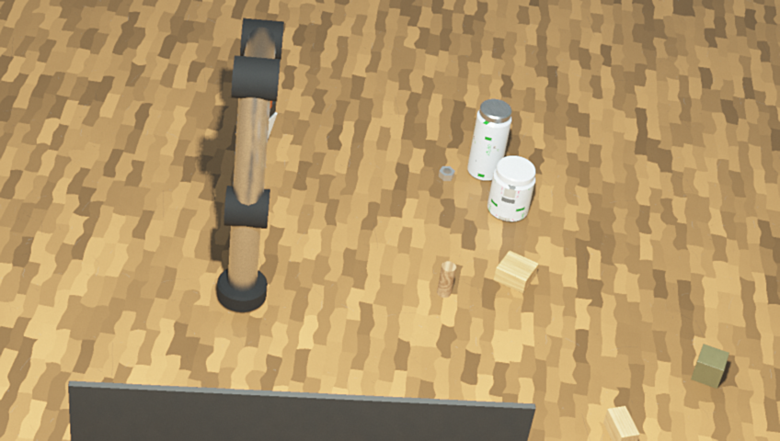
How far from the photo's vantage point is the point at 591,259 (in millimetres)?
2740

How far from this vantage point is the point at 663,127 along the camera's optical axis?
3.052 metres

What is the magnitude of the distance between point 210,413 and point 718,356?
3.402 ft

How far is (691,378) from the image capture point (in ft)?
8.355

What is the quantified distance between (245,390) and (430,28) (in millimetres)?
1558

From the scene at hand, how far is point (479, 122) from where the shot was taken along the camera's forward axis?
9.155ft

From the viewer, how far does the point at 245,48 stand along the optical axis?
255.2 centimetres

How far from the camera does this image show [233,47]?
309.3 centimetres

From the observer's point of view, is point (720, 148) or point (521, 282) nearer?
point (521, 282)

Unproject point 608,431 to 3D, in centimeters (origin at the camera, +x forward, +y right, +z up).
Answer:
(244.1, 34.5, -33.4)

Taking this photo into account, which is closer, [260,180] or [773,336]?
[260,180]

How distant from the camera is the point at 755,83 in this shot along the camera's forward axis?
3199 mm

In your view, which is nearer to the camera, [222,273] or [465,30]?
[222,273]

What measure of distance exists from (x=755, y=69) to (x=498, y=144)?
0.736 meters

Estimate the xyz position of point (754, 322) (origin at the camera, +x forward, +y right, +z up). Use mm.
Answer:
(2665, 630, -177)

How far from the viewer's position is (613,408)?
2.437 metres

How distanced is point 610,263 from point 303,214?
1.807ft
